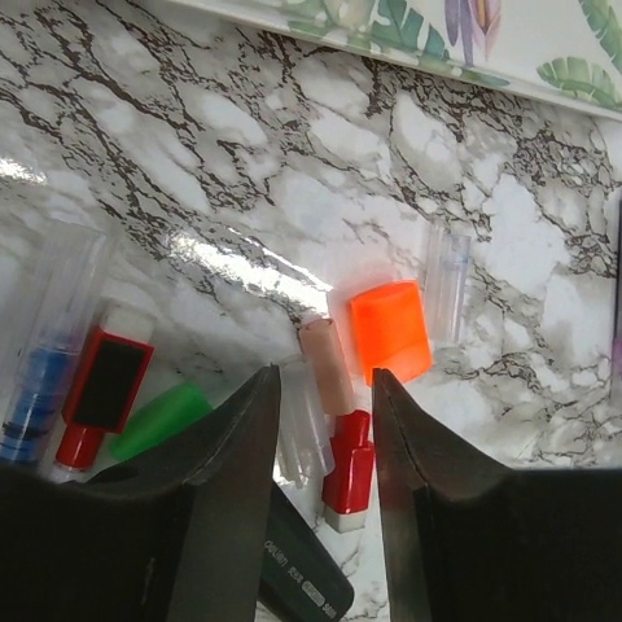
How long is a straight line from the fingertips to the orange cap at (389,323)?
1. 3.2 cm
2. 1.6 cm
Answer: 1
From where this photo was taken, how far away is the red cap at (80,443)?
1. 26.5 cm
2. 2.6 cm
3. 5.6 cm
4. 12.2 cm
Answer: 4
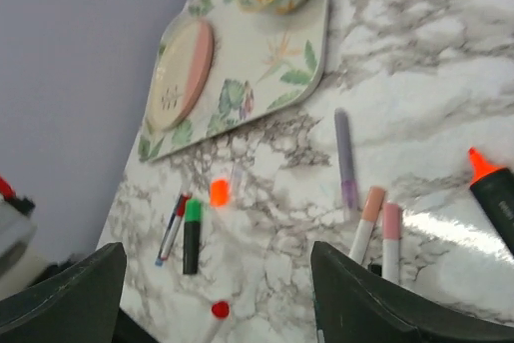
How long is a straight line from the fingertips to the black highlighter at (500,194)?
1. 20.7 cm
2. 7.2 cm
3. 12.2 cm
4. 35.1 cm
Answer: 1
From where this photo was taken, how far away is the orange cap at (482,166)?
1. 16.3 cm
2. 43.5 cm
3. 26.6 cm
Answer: 3
